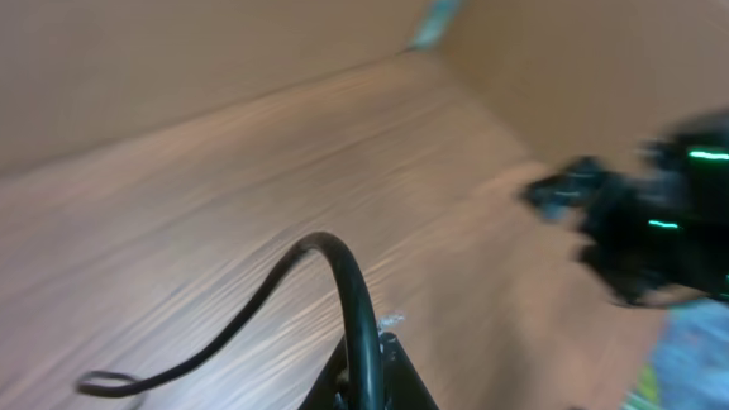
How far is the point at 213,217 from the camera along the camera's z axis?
0.61 metres

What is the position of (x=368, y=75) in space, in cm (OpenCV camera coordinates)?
(1.0, -28.8, 91.1)

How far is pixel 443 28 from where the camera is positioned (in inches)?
38.61

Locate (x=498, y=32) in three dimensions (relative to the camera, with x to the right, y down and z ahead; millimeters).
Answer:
(293, -379, 890)

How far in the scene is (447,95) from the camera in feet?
3.17

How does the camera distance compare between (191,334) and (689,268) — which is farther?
(191,334)

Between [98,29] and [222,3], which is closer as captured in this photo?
[98,29]

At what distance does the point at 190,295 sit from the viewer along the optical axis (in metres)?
0.55

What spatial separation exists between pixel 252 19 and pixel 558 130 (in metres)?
0.66

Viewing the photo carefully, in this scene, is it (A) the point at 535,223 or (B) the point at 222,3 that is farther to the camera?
(A) the point at 535,223

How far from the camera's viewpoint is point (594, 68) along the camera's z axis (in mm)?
782

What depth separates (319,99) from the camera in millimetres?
821

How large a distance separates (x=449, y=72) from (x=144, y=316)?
84.3cm

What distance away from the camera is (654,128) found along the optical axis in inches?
29.47

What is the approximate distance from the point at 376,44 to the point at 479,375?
2.250ft

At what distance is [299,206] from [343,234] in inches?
3.34

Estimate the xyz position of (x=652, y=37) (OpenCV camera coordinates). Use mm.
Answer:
(501, -292, 695)

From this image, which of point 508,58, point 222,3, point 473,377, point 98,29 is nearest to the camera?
point 98,29

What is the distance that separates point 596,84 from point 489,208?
0.32 m

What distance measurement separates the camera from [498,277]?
0.72 m

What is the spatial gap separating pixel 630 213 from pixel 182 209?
0.56 m

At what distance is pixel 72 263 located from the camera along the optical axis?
0.52m

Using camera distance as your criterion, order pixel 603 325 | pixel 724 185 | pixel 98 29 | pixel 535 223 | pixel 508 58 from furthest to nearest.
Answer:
1. pixel 508 58
2. pixel 535 223
3. pixel 603 325
4. pixel 98 29
5. pixel 724 185
